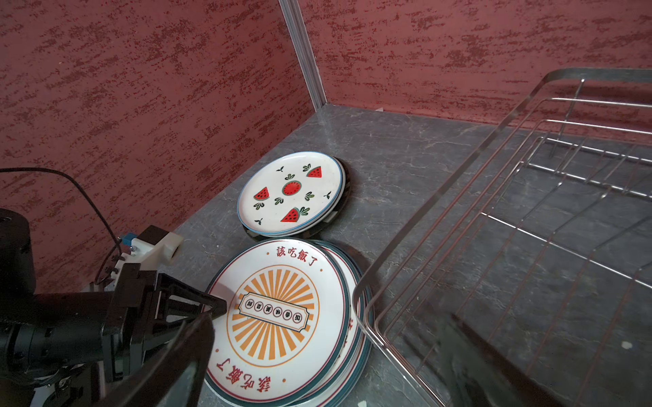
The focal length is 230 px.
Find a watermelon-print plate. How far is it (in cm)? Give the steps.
Pixel: (290, 194)
Edge pixels: (242, 223), (339, 164)
Apparent size = sqrt((339 - 242)^2 + (223 - 164)^2) = 114 px
Real size: about 20.7 cm
Distance from the camera = focal length * real size / apparent size = 230 * 20.7 / 114 = 41.8 cm
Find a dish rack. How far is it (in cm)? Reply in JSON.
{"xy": [524, 249], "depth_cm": 27.7}
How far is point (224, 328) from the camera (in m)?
0.284
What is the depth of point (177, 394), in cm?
8.0
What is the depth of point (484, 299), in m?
0.256
